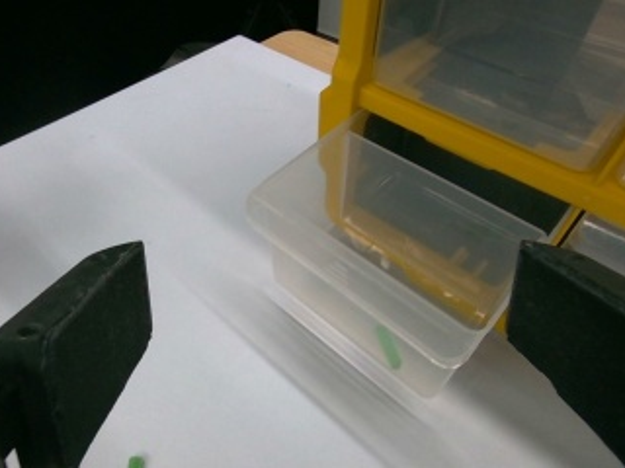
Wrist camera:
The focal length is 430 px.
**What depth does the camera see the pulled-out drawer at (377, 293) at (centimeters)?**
16.5 centimetres

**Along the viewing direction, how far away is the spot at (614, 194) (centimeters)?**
17.6 centimetres

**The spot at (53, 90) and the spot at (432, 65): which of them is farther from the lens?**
the spot at (53, 90)

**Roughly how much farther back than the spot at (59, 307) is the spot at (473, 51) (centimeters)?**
12.3 centimetres

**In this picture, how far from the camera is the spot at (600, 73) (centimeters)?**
16.2 centimetres

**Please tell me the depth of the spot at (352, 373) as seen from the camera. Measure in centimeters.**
24.9 centimetres

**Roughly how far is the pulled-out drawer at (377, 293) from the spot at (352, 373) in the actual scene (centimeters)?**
10.2 centimetres

